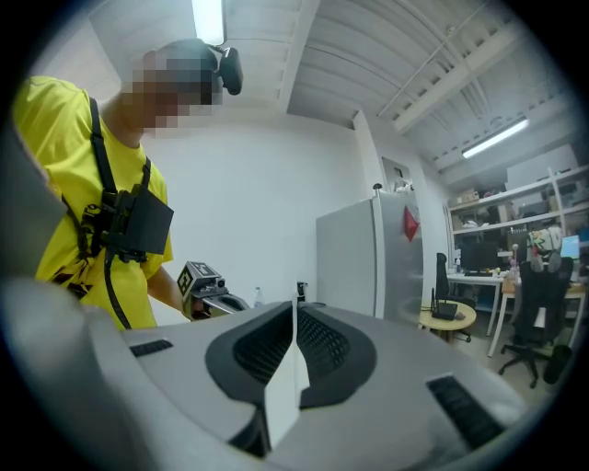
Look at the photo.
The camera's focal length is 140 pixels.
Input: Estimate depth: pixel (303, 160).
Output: It's about 48.1 in away.
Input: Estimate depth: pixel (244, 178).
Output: It's about 42.4 in away.
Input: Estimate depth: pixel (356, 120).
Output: It's about 55.2 in away.
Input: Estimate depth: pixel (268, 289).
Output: It's about 39.2 in away.
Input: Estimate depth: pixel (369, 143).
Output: It's about 49.0 in away.
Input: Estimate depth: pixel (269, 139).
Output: It's about 46.5 in away.
